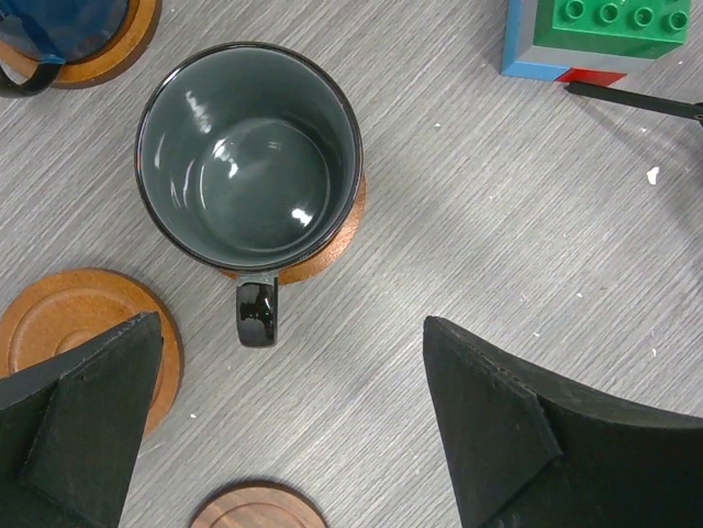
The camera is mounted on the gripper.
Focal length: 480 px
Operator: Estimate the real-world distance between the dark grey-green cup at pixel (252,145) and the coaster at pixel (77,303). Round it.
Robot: Around 14 cm.
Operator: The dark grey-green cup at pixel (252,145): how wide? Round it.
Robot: Around 9 cm.
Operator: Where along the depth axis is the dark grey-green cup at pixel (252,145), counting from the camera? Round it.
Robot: Around 27 cm.
